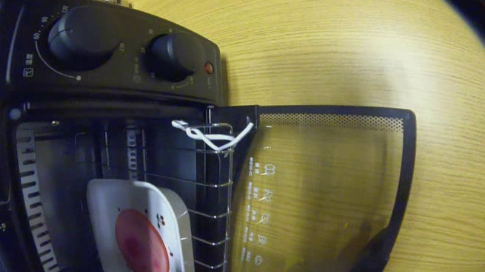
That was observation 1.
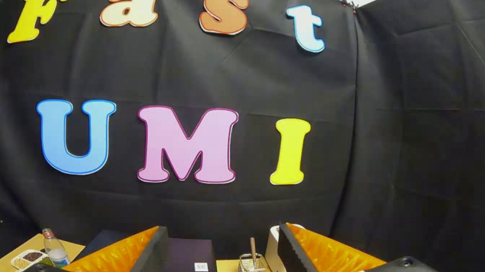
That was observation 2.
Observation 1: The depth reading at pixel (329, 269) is 6.3 inches.
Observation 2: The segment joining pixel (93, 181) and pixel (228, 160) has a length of 20.1 inches.
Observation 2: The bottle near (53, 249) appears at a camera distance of 15.9 inches.
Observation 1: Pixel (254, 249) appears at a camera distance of 7.5 inches.
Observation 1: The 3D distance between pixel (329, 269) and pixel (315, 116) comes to 5.6 inches.
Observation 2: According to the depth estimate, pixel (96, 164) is 27.9 inches from the camera.
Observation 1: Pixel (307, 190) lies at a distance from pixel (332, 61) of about 4.9 inches.
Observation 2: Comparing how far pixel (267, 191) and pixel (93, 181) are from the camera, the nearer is pixel (93, 181).
